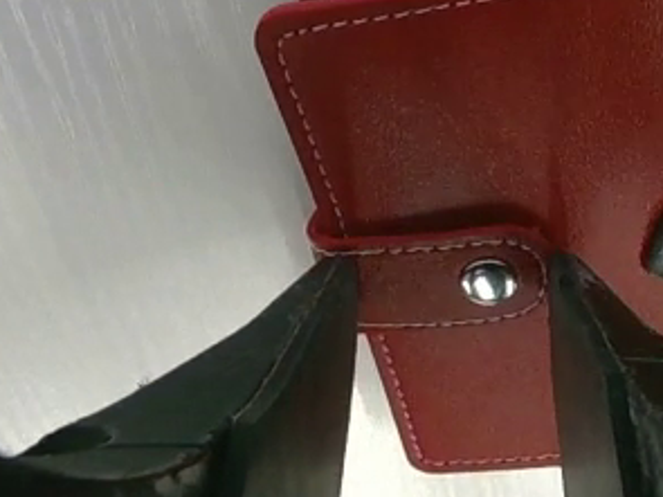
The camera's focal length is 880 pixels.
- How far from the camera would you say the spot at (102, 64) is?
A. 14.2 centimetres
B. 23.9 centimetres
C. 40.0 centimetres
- A
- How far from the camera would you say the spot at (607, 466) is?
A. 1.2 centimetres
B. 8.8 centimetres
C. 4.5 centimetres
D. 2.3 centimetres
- B
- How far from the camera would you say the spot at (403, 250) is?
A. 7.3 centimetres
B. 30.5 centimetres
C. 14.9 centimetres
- C
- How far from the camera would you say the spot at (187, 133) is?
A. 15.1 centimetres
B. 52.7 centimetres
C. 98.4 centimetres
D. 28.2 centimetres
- A
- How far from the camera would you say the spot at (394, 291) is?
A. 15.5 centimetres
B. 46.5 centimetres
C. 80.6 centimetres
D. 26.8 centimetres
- A
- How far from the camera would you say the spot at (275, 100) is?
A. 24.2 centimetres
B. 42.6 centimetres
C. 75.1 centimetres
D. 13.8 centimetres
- D
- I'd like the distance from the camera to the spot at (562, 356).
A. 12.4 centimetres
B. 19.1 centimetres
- A
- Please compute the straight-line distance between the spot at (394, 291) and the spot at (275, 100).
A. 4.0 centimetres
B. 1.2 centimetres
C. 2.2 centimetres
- A
